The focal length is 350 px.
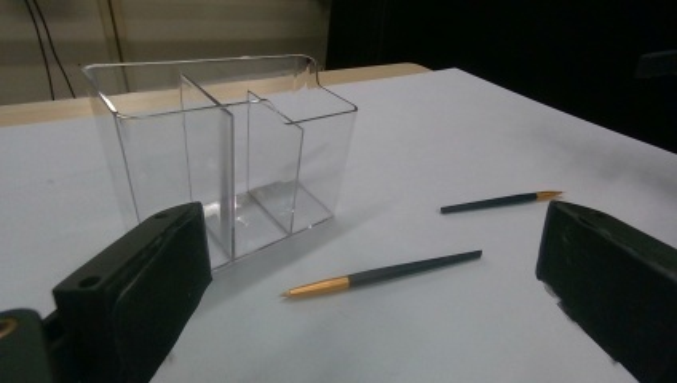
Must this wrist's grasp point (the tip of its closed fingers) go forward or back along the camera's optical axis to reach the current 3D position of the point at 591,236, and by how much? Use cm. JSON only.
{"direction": "back", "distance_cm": 4.2}

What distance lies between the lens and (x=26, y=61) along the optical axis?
1066 mm

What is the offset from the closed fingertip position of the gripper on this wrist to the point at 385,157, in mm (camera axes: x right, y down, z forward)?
(38, -43, 236)

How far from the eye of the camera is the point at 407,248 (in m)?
0.248

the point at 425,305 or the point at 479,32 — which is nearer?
the point at 425,305

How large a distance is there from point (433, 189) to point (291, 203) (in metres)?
0.154

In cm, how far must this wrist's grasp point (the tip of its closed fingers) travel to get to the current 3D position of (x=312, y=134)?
9.4

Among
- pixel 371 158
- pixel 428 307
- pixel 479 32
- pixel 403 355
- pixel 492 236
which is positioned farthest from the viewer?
pixel 479 32

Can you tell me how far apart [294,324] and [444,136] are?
12.04 inches

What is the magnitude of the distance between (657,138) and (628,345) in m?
1.278

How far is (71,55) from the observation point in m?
1.156

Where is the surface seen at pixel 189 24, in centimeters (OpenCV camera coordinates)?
(-60.5, -67.7, 139.1)

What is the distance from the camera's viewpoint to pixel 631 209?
0.348 meters

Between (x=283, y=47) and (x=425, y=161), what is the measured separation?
1651mm

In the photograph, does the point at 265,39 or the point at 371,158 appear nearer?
the point at 371,158

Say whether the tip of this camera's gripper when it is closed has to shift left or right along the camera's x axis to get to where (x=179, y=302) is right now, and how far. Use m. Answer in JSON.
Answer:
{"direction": "left", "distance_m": 0.046}

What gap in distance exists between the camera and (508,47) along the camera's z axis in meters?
1.251

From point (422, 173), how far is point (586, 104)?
1082 mm

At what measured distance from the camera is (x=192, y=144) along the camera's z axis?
0.151m

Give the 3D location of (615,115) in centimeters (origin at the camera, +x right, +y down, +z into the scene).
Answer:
(84.7, -23.4, 105.1)

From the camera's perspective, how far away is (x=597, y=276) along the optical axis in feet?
0.233

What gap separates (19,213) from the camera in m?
0.215

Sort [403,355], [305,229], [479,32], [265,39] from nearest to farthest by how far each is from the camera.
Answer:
[403,355]
[305,229]
[479,32]
[265,39]

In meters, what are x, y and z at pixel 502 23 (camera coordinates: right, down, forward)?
(0.592, -0.613, 1.247)

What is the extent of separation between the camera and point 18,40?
103.2 cm

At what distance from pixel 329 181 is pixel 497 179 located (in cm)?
20.8
